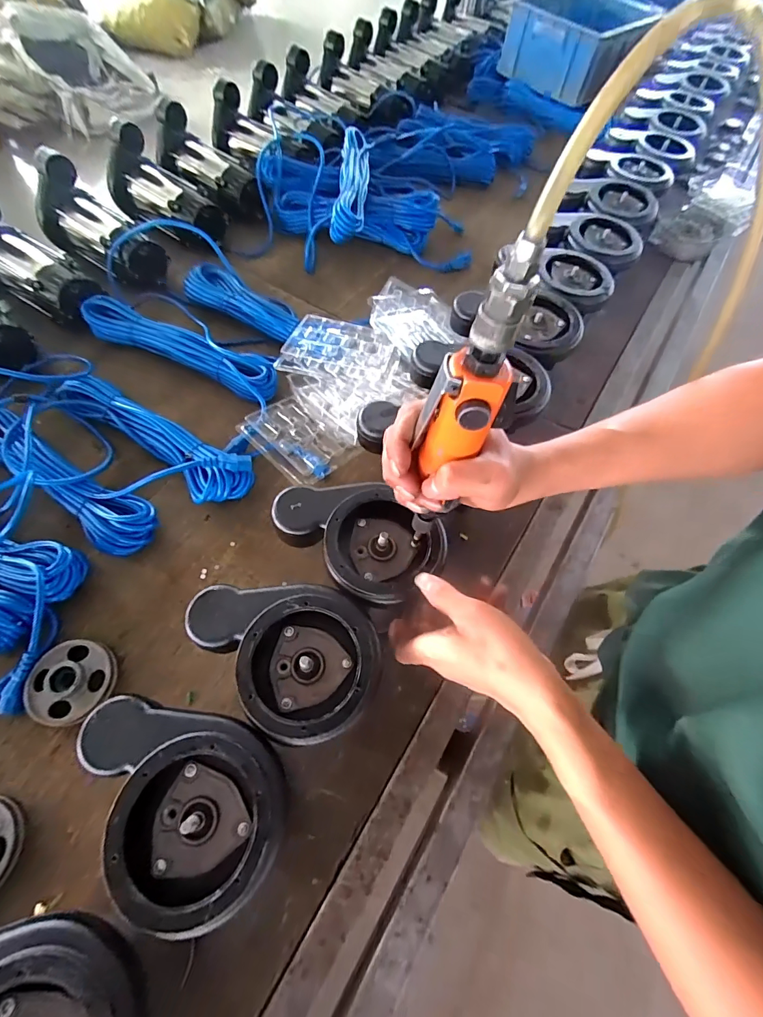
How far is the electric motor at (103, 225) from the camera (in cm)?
79.0
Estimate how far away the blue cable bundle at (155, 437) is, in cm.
62.7
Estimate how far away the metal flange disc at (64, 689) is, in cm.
47.9
